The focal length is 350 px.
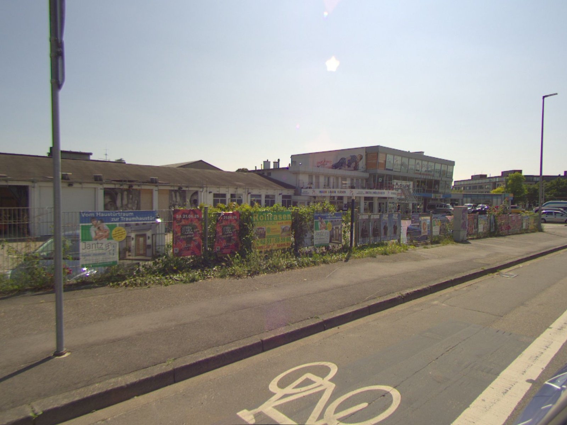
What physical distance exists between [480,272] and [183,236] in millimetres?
6737

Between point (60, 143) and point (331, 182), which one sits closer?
point (60, 143)

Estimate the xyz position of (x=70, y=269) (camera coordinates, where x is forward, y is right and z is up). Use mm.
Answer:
(5269, -3236, -840)

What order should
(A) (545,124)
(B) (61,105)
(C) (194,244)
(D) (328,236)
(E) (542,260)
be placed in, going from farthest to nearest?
(A) (545,124)
(E) (542,260)
(D) (328,236)
(C) (194,244)
(B) (61,105)

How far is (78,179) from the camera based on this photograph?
2448cm

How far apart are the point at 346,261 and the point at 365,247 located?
6.50 ft

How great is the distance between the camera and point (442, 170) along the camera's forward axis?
72.1 metres

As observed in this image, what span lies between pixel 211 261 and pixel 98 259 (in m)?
1.97

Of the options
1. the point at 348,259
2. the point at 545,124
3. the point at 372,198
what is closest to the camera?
the point at 348,259

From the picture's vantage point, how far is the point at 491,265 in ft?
29.5

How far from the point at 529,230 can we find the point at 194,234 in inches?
947

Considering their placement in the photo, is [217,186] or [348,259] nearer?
[348,259]

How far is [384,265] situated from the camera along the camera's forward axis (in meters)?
8.02

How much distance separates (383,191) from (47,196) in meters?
36.3

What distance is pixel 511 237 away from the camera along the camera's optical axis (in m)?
17.2

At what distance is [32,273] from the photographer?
4.94 metres

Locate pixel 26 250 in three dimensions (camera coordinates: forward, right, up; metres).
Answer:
(4.84, -3.60, -0.51)

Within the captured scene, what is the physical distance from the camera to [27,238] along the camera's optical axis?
4.80 meters

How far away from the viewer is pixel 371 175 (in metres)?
59.5

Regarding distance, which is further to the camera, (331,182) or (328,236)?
(331,182)

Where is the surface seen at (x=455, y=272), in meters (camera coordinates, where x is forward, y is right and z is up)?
(7.82, 3.75, -1.25)

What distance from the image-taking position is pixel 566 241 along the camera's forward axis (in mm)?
16910

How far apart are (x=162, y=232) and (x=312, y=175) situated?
43482 millimetres
